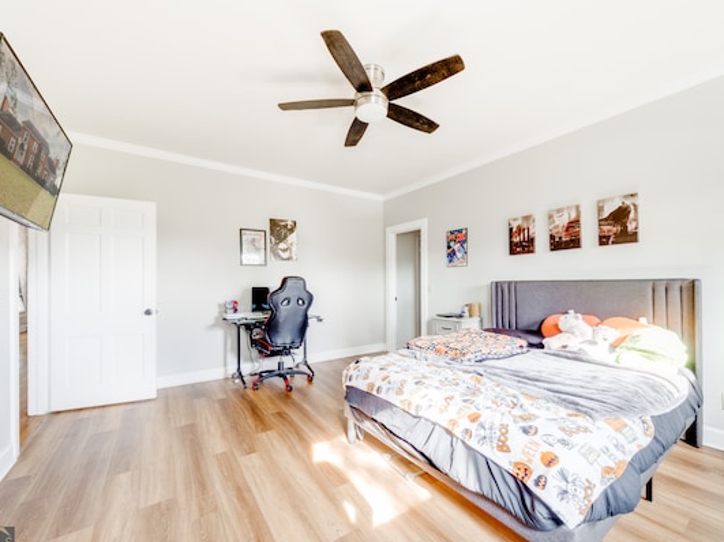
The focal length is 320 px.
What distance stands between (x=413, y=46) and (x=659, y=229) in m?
2.33

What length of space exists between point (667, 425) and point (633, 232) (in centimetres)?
163

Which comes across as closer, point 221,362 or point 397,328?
point 221,362

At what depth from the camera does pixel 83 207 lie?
10.0 ft

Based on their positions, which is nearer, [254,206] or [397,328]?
[254,206]

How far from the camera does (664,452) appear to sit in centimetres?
161

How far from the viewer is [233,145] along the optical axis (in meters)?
3.44

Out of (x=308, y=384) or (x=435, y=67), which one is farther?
(x=308, y=384)

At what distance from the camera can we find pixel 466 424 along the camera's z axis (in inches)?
56.4

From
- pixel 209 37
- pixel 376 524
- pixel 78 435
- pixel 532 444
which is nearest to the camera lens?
pixel 532 444

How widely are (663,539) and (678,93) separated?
2.89 metres

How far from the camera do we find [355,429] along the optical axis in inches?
94.2

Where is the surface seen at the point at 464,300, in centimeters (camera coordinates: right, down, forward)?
(127, 36, 398)

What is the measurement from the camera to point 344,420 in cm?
280

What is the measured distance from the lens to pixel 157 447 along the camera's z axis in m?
2.36

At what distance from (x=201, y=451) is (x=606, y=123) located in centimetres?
417

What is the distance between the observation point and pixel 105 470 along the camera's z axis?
2077 mm

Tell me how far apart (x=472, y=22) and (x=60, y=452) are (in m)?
3.89

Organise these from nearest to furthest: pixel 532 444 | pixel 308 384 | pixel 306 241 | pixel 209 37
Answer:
pixel 532 444 < pixel 209 37 < pixel 308 384 < pixel 306 241

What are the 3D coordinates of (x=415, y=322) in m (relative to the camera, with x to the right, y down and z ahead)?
(0.90, 0.85, 5.42)

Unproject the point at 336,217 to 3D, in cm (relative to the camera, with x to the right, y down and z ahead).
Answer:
(-40, -84, 494)

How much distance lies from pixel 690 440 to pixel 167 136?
5.14m

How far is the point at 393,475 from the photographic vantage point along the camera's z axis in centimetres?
200
